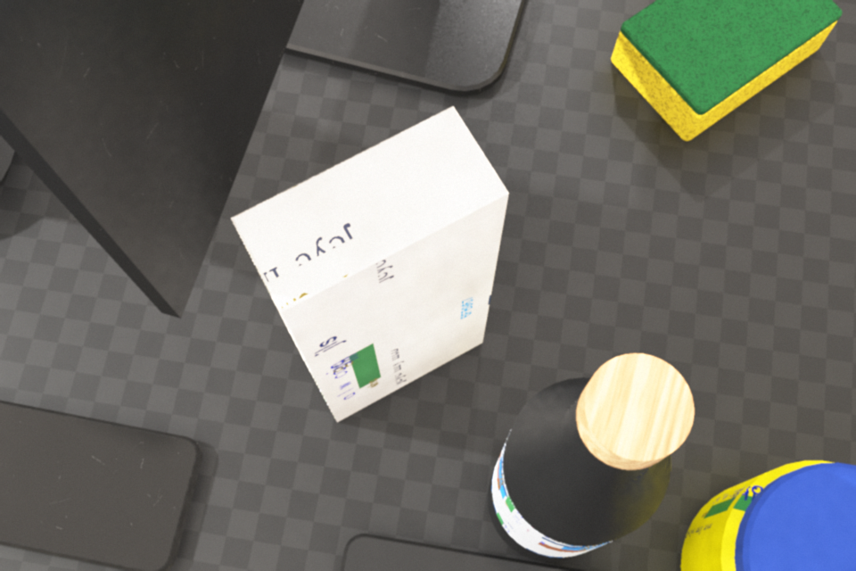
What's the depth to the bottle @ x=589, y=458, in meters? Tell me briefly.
Roughly 0.289 meters.

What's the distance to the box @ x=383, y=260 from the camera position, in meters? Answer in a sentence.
Its depth is about 0.324 meters.

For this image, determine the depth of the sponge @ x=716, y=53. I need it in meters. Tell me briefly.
0.526 meters or so.

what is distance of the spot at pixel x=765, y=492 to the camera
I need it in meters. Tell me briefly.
Maybe 0.395 meters.

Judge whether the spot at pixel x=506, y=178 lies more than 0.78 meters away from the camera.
No.

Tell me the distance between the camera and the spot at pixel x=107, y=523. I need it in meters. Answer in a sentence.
The depth is 0.476 meters.

